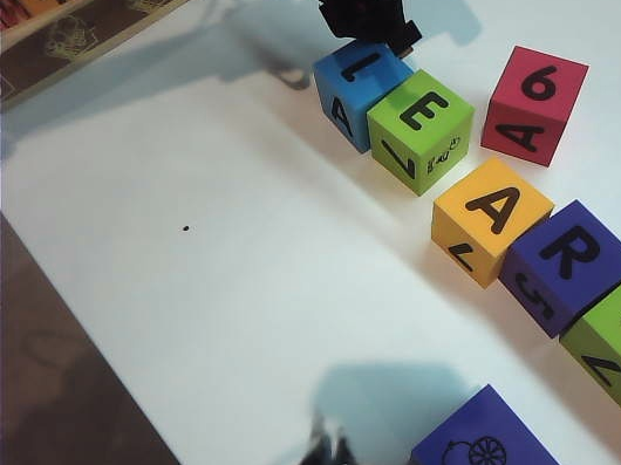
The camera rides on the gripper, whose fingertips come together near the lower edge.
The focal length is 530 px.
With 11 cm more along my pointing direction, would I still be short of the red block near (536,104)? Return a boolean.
true

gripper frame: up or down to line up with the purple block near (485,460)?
down

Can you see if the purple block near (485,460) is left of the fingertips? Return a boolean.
false

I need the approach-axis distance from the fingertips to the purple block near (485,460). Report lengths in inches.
4.0

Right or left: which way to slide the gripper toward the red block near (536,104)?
right

